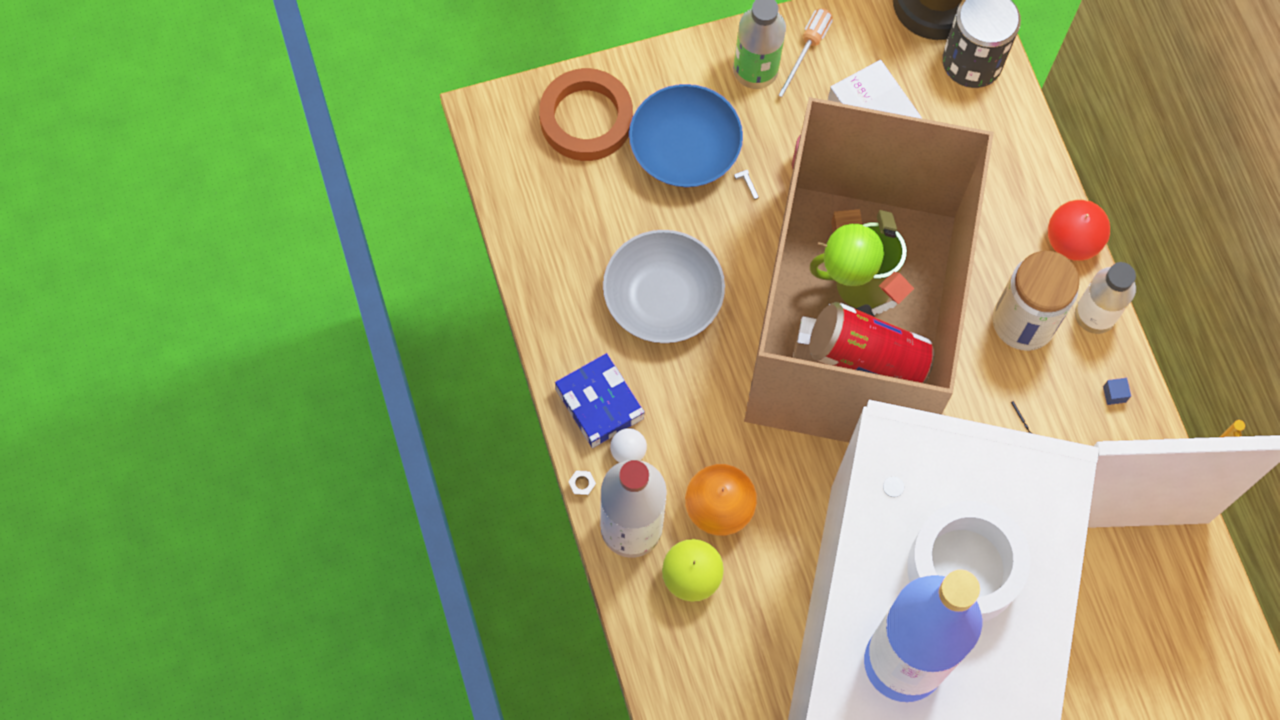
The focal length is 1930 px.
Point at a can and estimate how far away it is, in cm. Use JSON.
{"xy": [869, 345], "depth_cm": 203.5}
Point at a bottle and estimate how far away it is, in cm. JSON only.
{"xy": [924, 635], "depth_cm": 158.1}
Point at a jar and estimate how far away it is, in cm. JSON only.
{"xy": [1036, 300], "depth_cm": 207.9}
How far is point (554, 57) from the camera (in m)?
3.027
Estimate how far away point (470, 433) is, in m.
2.815
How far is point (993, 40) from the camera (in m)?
2.209
